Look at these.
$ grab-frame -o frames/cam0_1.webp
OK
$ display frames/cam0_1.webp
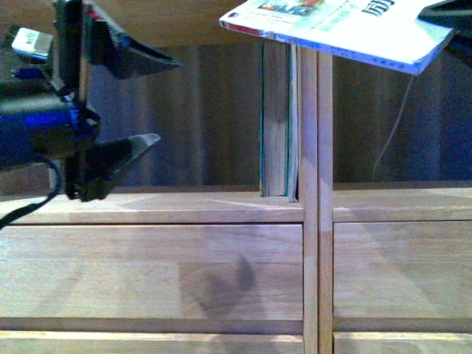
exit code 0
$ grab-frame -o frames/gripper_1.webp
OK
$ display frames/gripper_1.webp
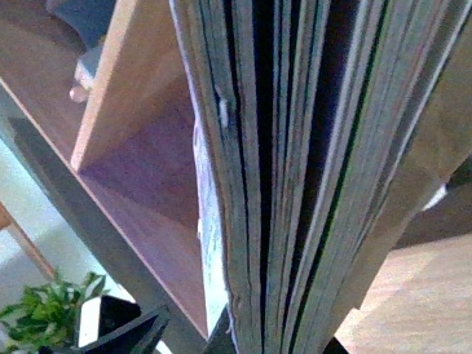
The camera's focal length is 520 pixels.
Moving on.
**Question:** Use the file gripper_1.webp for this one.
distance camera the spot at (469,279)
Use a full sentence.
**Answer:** From the lens, the spot at (469,279) is about 416 mm away.

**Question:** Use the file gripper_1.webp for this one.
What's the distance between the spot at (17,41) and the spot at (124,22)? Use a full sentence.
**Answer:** The direct distance between the spot at (17,41) and the spot at (124,22) works out to 443 mm.

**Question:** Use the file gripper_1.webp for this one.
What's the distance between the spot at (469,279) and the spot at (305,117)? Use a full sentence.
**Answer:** Between the spot at (469,279) and the spot at (305,117), the distance is 404 mm.

